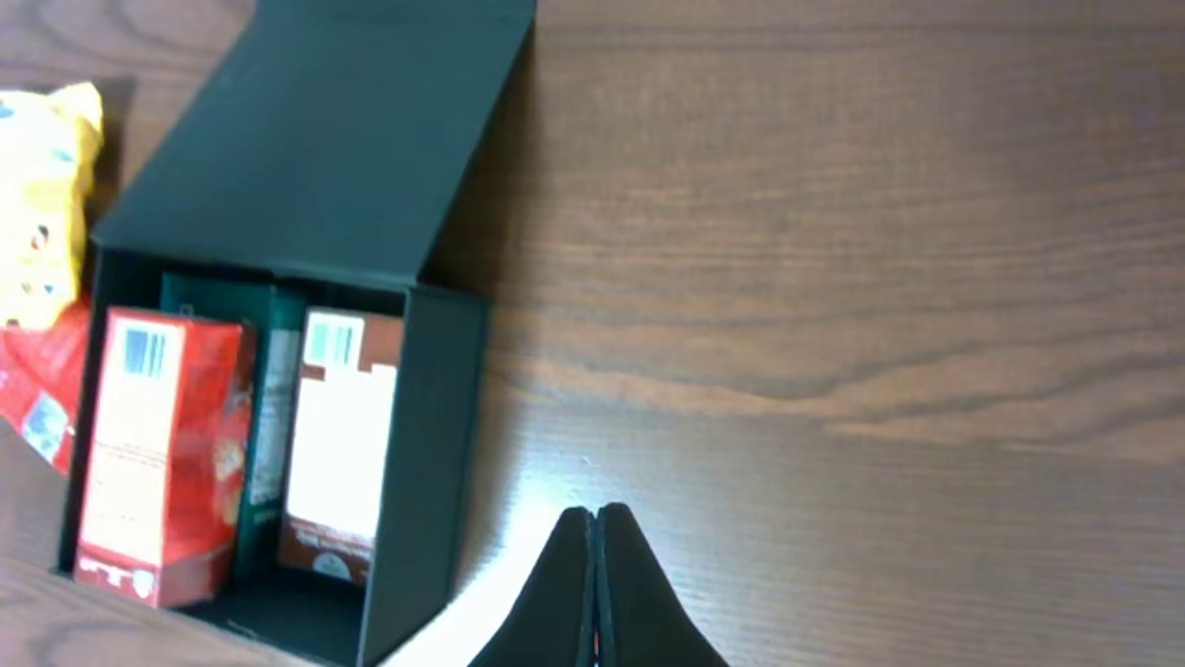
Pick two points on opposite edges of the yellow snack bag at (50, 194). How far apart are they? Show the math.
Real size ~ 16.4 cm
Edge pixels: (50, 93), (50, 325)
Apparent size = 325 - 93 = 232 px
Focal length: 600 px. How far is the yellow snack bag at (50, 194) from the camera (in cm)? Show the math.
Depth = focal length * real size / apparent size = 600 * 16.4 / 232 = 42.4 cm
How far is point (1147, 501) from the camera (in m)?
0.26
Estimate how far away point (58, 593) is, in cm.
42.6
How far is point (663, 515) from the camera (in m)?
0.31
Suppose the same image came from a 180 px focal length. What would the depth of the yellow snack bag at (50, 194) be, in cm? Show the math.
Depth = focal length * real size / apparent size = 180 * 16.4 / 232 = 12.7 cm
